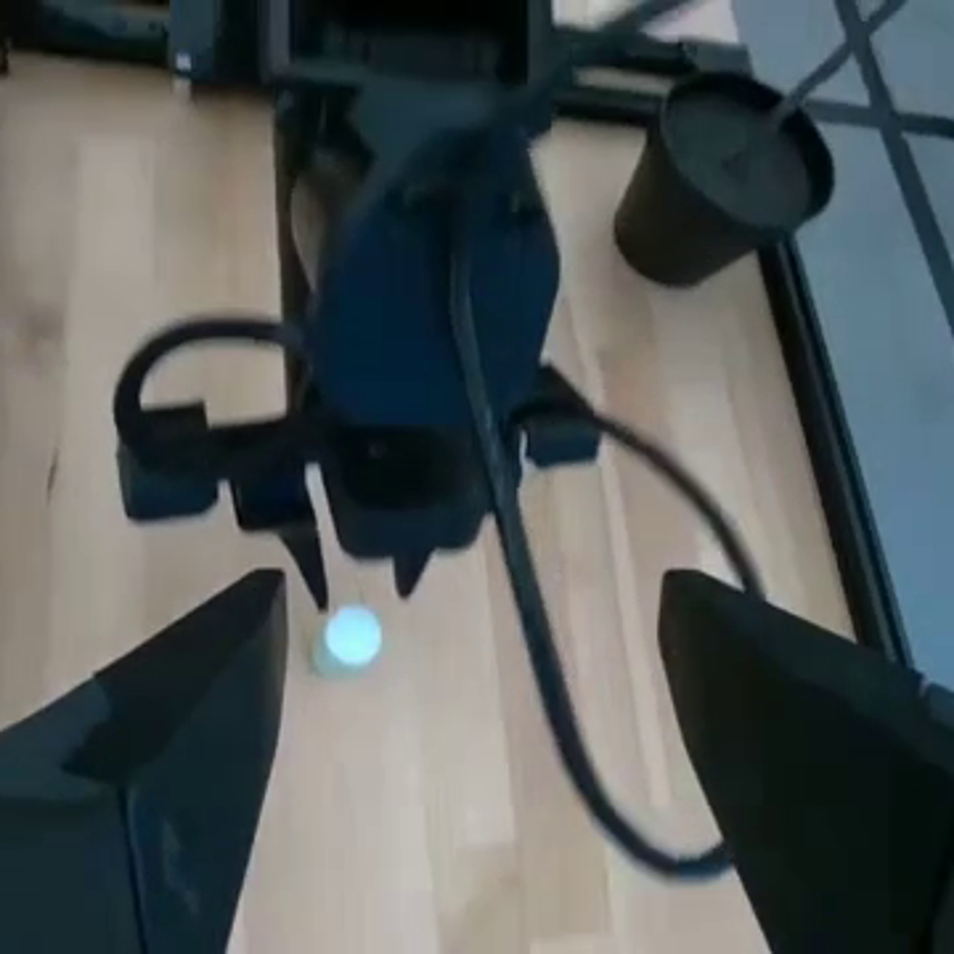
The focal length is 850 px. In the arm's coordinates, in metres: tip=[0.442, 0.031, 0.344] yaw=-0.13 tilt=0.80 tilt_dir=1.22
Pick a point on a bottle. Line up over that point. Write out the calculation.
Bottle: at (348, 637)
Spot straight below the gripper: (254, 789)
Error right in the image ~ 0.035 m
Error up in the image ~ 0.065 m
Image right, in the arm's axes = (cos(yaw), sin(yaw)) = (cos(-0.13), sin(-0.13)) = (0.992, -0.130)
Image up, in the arm's axes = (-sin(yaw), cos(yaw)) = (0.130, 0.992)
Move = error right * image right + error up * image up = 0.035 * (0.992, -0.130) + 0.065 * (0.130, 0.992) = (0.043, 0.060) m
Goal = tip + move = (0.442, 0.031) + (0.043, 0.060) = (0.485, 0.091) m
Length of the move = sqrt(0.043**2 + 0.060**2) = 0.074 m
Lined up before the move (within 0.02 m)? 0.074 >= 0.02, so no
